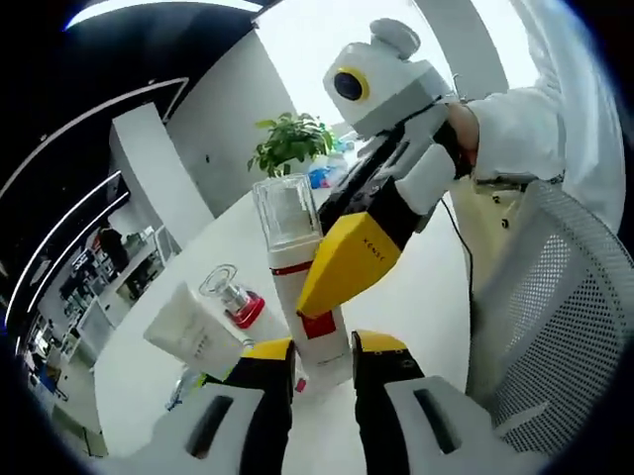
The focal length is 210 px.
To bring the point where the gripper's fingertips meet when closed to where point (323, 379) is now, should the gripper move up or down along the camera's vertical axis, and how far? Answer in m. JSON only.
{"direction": "down", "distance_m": 0.036}

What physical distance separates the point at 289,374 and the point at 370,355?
0.036 m

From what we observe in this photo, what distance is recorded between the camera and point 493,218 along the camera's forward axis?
121.1 cm

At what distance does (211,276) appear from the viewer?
17.5 centimetres

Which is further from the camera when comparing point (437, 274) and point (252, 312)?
point (437, 274)

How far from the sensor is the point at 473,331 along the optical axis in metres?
0.186

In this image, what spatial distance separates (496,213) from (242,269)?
178.6 cm

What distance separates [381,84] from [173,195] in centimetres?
300.4

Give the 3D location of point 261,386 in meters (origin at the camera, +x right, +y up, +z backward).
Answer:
(-0.023, -0.056, -0.062)

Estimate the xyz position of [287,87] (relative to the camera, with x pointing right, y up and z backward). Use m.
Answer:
(-0.390, 1.766, -1.988)

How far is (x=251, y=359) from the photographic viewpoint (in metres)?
0.080

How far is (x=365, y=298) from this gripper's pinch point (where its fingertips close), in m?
0.191

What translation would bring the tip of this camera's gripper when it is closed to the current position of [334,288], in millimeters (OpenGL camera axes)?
(8, 30, 42)

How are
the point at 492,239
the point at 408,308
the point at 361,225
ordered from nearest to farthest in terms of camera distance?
the point at 361,225, the point at 408,308, the point at 492,239

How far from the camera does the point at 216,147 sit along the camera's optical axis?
271.0 cm

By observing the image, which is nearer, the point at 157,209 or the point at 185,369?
the point at 185,369

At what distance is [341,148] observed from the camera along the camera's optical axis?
1.122 meters

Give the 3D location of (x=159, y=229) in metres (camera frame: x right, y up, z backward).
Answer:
(-1.432, 0.074, -1.462)

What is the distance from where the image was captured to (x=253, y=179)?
9.434 ft

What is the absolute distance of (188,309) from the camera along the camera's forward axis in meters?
0.138

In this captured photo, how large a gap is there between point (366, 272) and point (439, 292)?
228 millimetres

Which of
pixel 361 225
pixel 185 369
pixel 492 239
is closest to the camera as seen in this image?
pixel 361 225

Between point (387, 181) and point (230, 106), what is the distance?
307.0cm

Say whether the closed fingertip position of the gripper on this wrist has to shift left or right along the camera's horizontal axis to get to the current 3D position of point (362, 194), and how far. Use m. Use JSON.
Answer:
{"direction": "right", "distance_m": 0.021}

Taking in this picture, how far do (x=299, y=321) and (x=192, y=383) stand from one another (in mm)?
343

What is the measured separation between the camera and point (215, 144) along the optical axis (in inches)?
105.54

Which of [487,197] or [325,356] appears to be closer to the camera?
[325,356]
